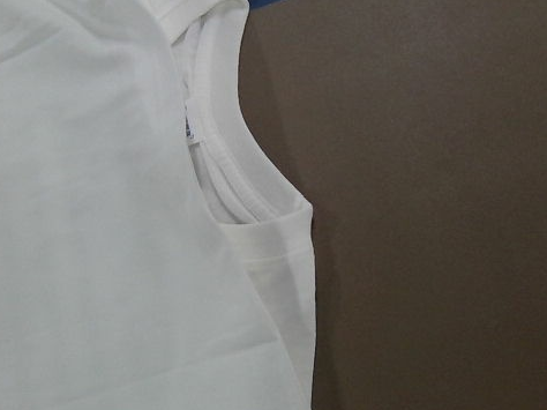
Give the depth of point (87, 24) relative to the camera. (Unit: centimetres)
The camera is 36.9 centimetres from point (87, 24).
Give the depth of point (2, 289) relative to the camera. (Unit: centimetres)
The camera is 33.0 centimetres from point (2, 289).
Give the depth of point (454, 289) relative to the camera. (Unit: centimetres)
The camera is 27.0 centimetres from point (454, 289).
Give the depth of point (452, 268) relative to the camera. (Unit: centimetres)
The camera is 27.2 centimetres from point (452, 268).
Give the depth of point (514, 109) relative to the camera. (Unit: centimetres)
The camera is 28.6 centimetres from point (514, 109).
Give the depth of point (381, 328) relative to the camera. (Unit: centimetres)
The camera is 27.3 centimetres from point (381, 328).
